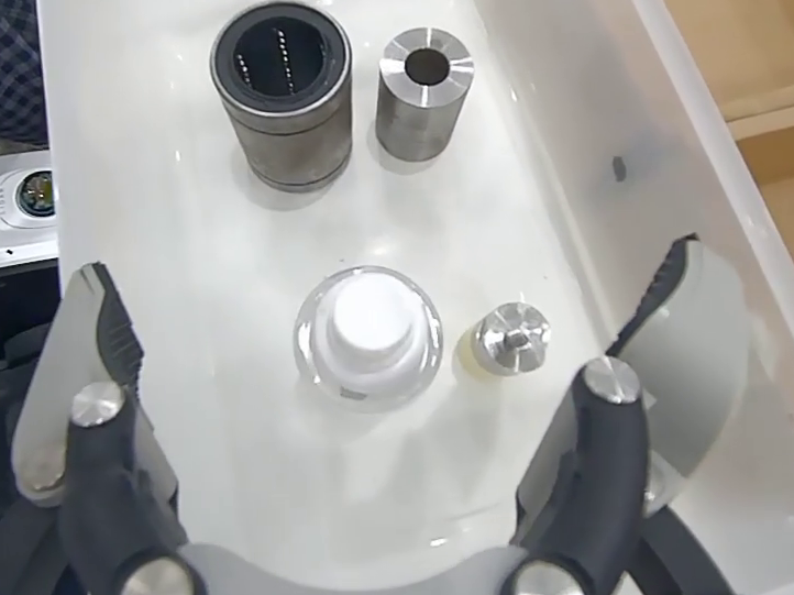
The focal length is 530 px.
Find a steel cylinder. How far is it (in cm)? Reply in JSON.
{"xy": [426, 92], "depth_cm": 21.0}
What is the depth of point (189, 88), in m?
0.267
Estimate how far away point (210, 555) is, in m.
0.061
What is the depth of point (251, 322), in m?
0.234
